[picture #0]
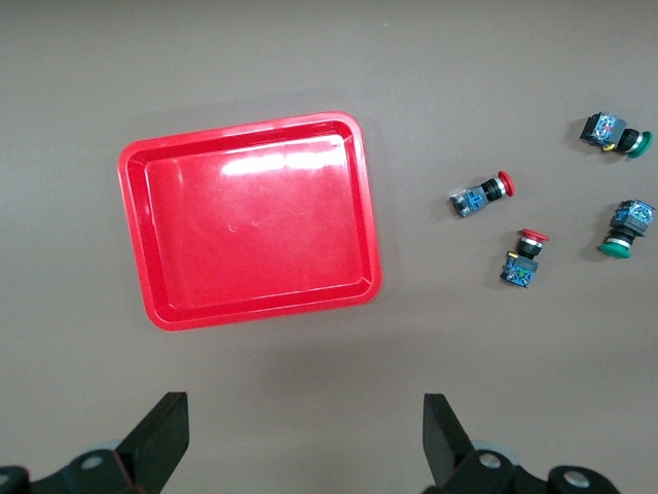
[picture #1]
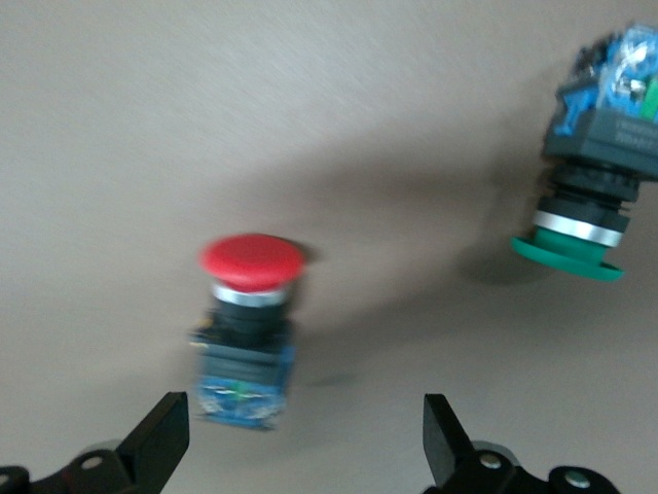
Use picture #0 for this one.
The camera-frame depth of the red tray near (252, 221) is 56.8 centimetres.
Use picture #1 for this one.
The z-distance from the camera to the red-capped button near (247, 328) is 16.1 centimetres.
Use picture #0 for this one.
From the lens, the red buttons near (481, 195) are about 54.1 centimetres away.
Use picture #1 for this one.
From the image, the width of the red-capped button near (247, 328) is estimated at 3.8 centimetres.
